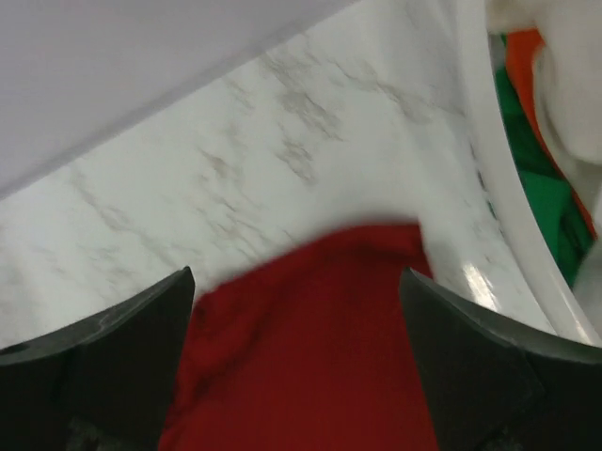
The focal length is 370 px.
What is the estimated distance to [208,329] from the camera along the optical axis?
1.263ft

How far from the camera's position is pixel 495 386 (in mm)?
77

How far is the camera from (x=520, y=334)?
82mm

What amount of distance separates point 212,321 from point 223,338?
0.023m

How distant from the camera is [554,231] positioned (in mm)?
241

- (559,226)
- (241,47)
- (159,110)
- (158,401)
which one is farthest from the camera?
(159,110)

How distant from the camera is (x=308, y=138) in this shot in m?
0.360

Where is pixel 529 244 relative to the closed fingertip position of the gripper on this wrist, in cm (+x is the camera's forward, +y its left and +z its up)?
(1.1, -10.3, 1.3)

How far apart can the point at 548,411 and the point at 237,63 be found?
1.148 feet

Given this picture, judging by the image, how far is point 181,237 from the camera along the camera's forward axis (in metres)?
0.409

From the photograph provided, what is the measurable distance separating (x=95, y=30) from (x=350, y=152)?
0.221m

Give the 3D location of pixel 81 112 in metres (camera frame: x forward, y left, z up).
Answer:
(0.333, 0.199, 0.104)

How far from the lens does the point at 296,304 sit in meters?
0.365

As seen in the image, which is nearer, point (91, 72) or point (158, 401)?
point (158, 401)

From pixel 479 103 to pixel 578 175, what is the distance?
10.0 cm

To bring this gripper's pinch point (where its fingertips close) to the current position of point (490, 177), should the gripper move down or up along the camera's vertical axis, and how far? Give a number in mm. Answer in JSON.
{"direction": "up", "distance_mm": 43}

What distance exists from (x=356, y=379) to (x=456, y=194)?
0.192m

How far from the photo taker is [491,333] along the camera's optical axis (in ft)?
0.270

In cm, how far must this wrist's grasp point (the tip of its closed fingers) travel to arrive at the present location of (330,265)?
20.9

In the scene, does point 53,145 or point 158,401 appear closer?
point 158,401

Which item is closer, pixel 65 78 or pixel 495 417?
pixel 495 417

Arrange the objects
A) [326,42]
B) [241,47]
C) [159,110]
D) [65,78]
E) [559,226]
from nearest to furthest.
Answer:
1. [559,226]
2. [65,78]
3. [241,47]
4. [326,42]
5. [159,110]

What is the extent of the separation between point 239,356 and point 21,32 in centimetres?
31.5

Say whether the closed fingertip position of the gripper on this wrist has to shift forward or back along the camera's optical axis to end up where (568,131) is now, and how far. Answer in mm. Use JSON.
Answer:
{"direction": "forward", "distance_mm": 62}

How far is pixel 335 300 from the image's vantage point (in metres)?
0.352

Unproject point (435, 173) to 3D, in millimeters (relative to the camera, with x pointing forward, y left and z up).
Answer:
(326, -120, 47)

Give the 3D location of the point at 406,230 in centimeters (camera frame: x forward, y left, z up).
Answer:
(33.3, -9.7, -0.4)
